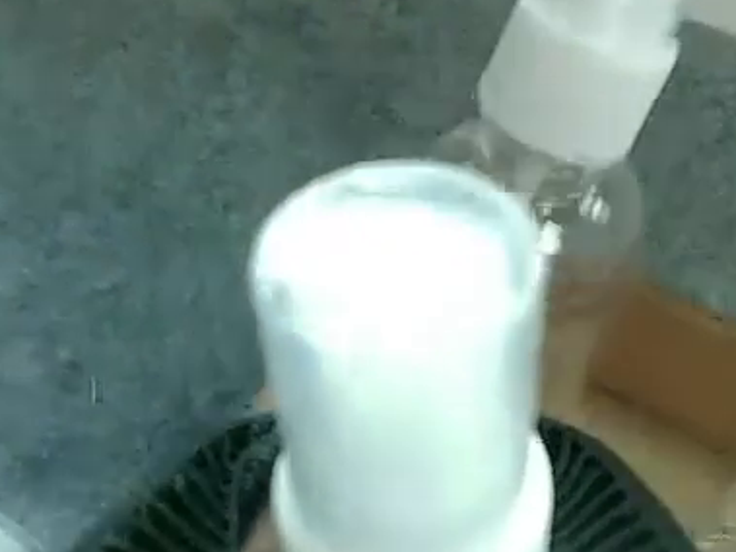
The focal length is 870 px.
- Identify the one closer to the camera: the spot at pixel 47,273 or the spot at pixel 587,224. Answer in a sentence.
- Of the spot at pixel 47,273 and the spot at pixel 587,224, the shallower in depth is the spot at pixel 587,224.
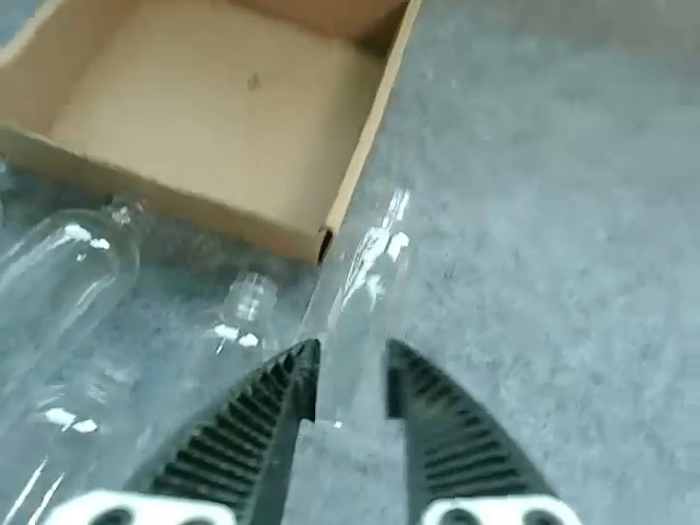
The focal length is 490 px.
- Identify the one closer to the camera: the spot at pixel 563,48 or the spot at pixel 668,421. Answer in a sentence.
- Of the spot at pixel 563,48 and the spot at pixel 668,421, the shallower in depth is the spot at pixel 668,421.
